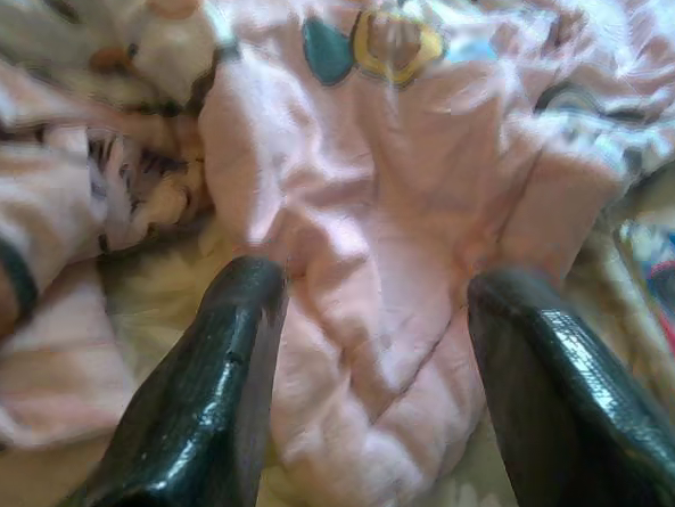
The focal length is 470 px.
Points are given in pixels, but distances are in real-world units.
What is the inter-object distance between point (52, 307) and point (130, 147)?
9.7 centimetres

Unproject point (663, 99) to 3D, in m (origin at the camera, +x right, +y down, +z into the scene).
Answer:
(0.275, -0.130, 0.380)

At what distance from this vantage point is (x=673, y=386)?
9.02 inches

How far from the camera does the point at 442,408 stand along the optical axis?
216 millimetres

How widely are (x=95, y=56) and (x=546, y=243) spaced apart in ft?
0.904

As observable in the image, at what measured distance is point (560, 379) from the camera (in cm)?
6.1

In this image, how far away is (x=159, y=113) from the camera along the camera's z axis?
287mm

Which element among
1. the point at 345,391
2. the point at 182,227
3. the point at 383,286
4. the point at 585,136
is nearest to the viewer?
the point at 345,391

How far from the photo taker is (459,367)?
0.752 feet

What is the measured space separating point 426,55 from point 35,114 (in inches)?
9.09

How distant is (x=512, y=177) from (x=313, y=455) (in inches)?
6.92

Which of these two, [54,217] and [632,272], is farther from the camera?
[632,272]

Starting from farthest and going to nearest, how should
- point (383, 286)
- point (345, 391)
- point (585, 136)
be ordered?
point (585, 136)
point (383, 286)
point (345, 391)

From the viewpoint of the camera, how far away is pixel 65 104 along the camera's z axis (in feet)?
0.813

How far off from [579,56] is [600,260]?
0.244 metres

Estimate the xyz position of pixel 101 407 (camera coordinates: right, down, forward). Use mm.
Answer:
(-109, 72, 211)

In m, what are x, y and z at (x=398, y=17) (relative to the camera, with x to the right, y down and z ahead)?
(0.043, -0.164, 0.319)

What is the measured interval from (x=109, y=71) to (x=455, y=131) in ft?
0.679

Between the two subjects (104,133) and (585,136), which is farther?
(585,136)

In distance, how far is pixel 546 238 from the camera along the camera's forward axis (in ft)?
0.810

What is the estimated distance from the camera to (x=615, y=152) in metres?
0.315

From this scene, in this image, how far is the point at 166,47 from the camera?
0.839ft

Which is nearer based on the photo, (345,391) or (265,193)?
(345,391)
